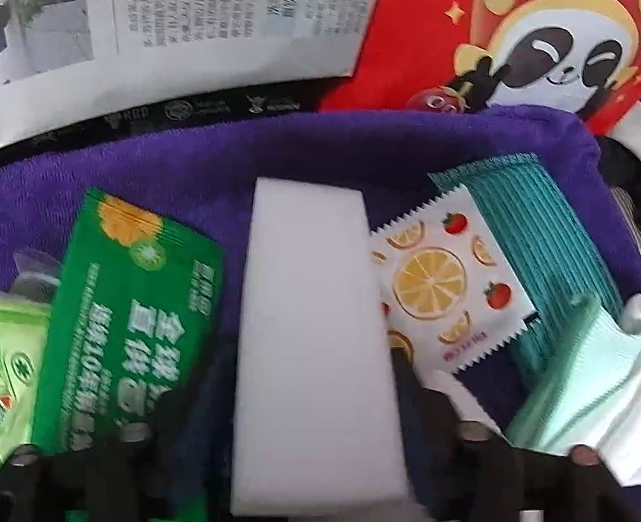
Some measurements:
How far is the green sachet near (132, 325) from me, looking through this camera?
Around 103 millimeters
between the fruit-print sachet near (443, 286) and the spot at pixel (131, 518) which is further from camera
The fruit-print sachet near (443, 286)
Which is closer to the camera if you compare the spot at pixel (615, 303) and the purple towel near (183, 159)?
The purple towel near (183, 159)
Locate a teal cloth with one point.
(532, 223)
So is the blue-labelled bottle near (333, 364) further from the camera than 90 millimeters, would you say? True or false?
Blue-labelled bottle not found
